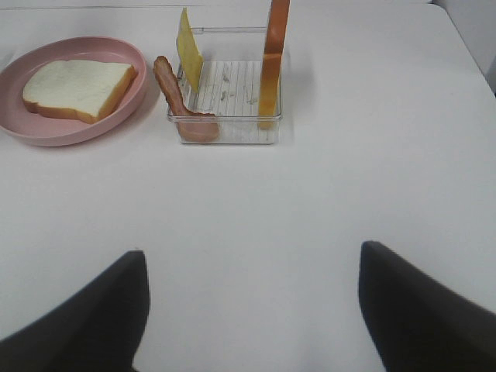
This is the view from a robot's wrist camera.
### Quick one: fingertip distance to the pinkish ham strip at (172, 92) in centimetres?
34.8

